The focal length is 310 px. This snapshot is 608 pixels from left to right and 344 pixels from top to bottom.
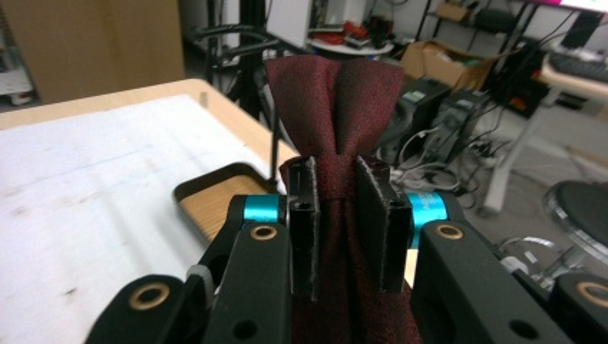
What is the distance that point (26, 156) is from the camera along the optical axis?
38.8 centimetres

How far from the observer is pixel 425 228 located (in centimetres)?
6.8

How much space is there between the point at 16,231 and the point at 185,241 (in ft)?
0.531

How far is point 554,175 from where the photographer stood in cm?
175.1

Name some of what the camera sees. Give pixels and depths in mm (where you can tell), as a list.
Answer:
- bow tie (333, 101)
- tray (217, 201): 355 mm

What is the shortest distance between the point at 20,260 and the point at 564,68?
139.0 centimetres

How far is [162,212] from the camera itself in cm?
34.4

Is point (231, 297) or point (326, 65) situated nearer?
point (231, 297)

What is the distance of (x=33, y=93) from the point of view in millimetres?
1588

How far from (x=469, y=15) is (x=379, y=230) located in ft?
9.963

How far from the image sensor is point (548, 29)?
2.271 meters

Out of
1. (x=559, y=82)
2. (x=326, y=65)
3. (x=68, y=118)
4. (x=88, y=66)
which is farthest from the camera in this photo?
(x=88, y=66)

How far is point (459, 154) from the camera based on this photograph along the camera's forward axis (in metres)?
1.729

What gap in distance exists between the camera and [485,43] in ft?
8.529

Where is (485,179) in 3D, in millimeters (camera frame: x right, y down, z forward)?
(944, 44, 1612)

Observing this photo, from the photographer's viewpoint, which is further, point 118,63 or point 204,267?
point 118,63

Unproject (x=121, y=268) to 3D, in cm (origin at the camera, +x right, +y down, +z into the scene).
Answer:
(-16.9, 9.0, 28.7)

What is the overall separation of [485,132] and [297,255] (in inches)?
91.08
